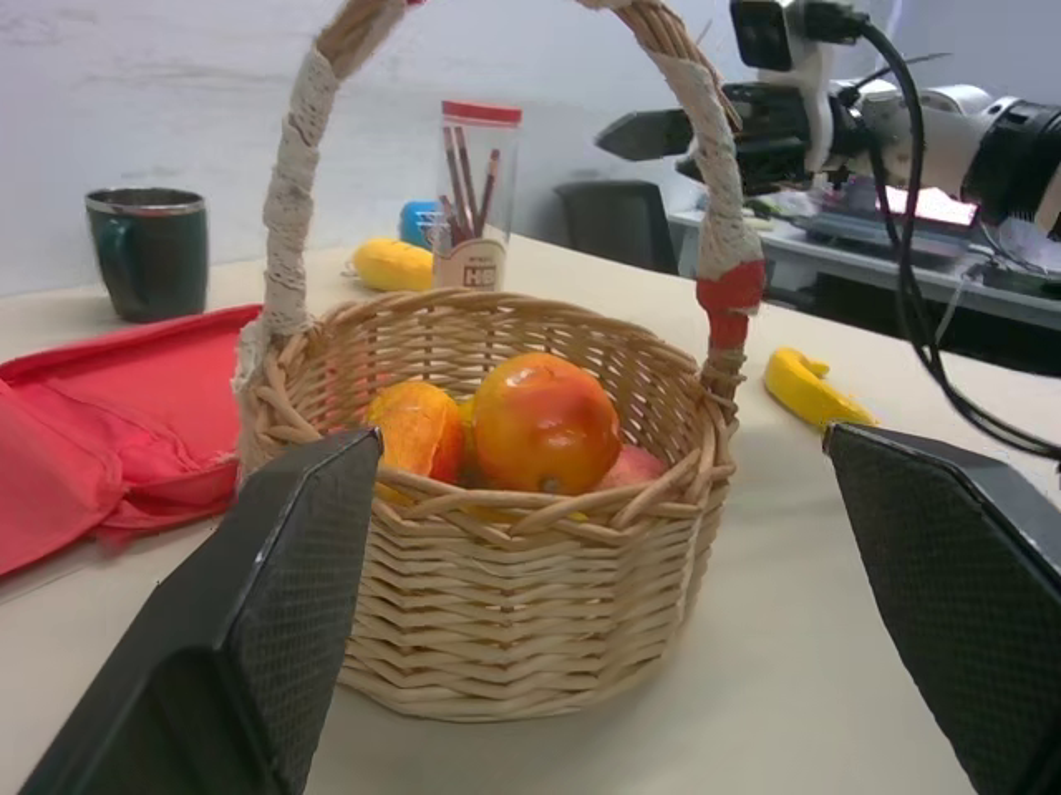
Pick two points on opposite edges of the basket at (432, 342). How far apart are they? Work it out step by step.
Real size ≈ 18.2 cm
Edges: (263, 316), (735, 389)
Apparent size = √((735 − 263)² + (389 − 316)²) = 478 px
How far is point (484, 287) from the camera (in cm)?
55.6
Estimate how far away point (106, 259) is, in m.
0.54
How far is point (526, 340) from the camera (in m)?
0.36
